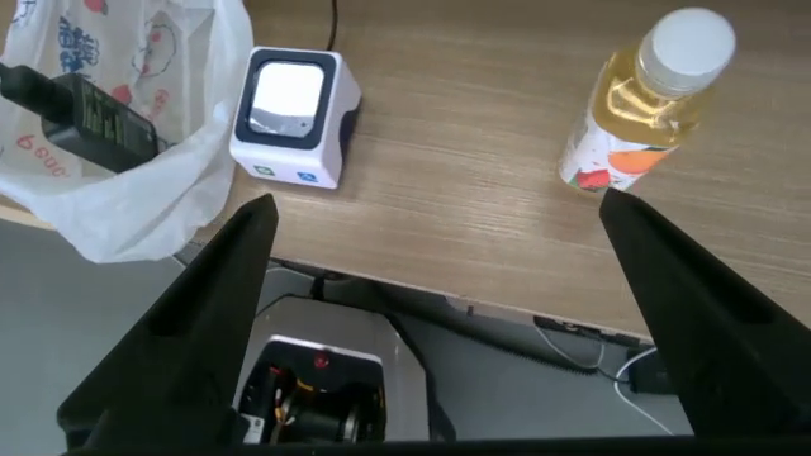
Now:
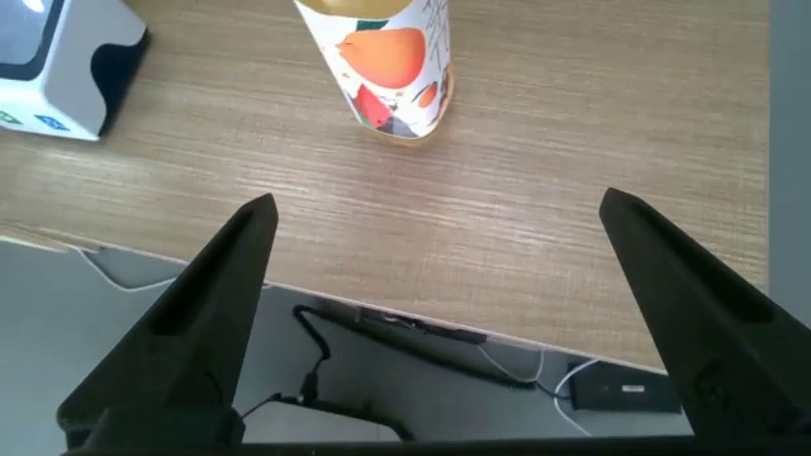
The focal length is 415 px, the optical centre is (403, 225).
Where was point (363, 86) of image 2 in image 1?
[604, 170]
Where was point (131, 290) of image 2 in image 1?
hidden
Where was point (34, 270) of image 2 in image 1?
[122, 266]
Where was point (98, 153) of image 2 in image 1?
[333, 198]
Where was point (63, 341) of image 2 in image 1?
hidden
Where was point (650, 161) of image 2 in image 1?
[793, 214]
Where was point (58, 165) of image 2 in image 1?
[301, 207]
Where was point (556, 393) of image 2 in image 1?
[617, 378]
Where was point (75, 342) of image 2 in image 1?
hidden
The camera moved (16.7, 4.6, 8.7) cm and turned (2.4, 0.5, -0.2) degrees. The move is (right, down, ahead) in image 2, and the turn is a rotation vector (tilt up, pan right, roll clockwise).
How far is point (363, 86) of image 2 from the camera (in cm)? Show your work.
In image 1: (604, 170)
Lens distortion: small
Corrected for the turn = (604, 170) rotated by (-2.4, -0.5, 0.2) degrees = (599, 188)
Disparity in x = 599 - 363 = 236 px
Pixels from centre = 599 - 403 = 196 px
Depth = (focal length * move right - pixels from centre * move ahead) / disparity = (415 * 16.7 - 196 * 8.7) / 236 = (6930.5 - 1705.2) / 236 = 5225.3 / 236 = 22.1 cm
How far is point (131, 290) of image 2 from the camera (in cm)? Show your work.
In image 1: hidden, so can't triangulate
Estimated depth ~ 107.7 cm
